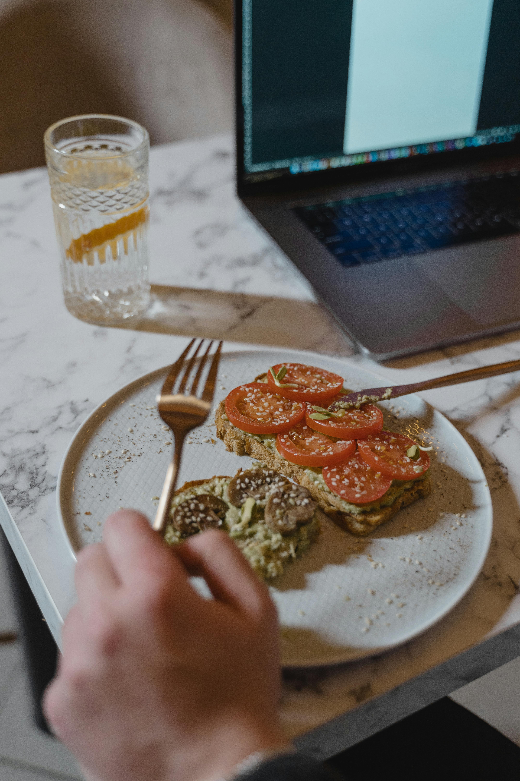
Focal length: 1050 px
**How long does the drinking glass at (101,214) measure from end to end (mm)?**
~143 mm.

**What width must the gripper clear to close on the drinking glass at (101,214) (mm)?**
~64 mm.

**Please work out how wide the gold fork at (183,415) is. (in mm)**
~27 mm.

**What's the distance to the drinking glass at (101,214) from the camera position (mm)?**
~698 mm.

**What is the longest measurement of the red tomato slice at (312,447) (mm)?**
~45 mm.

